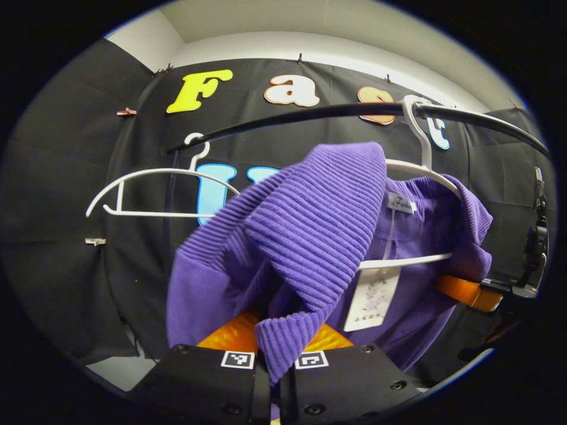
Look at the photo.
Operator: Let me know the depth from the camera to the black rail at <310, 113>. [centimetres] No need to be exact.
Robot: 19 cm
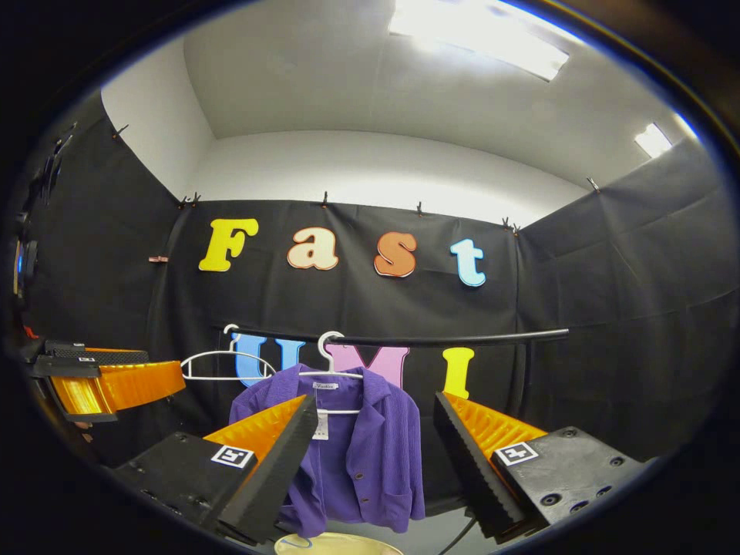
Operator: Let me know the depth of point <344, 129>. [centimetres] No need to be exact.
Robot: 199 cm
